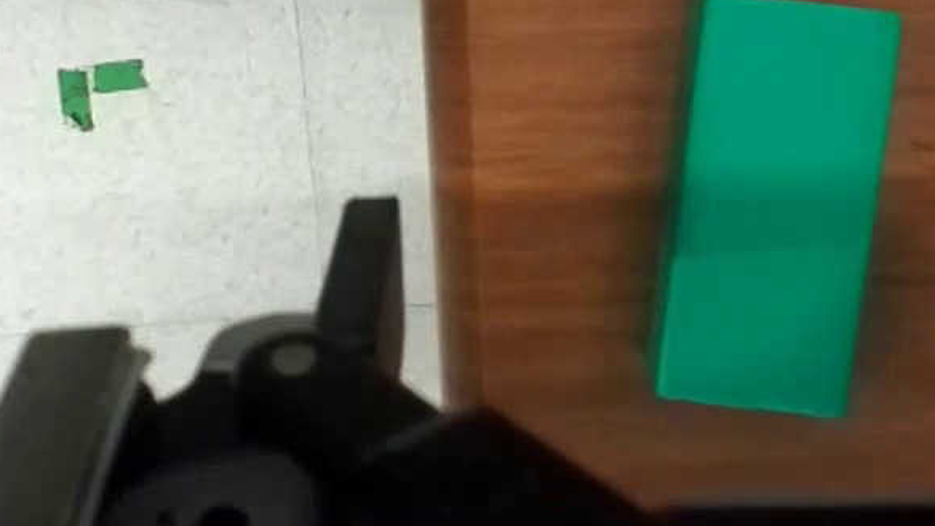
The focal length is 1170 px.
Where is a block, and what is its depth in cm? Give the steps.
Position in the image: (779, 207)
Edge pixels: (748, 410), (797, 1)
Apparent size = sqrt((797 - 748)^2 + (410 - 1)^2) = 412 px
Actual size ≈ 6.0 cm
Distance = focal length * actual size / apparent size = 1170 * 6.0 / 412 = 17.0 cm
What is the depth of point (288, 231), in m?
0.97
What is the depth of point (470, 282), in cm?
19.0
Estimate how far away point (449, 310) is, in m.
0.19
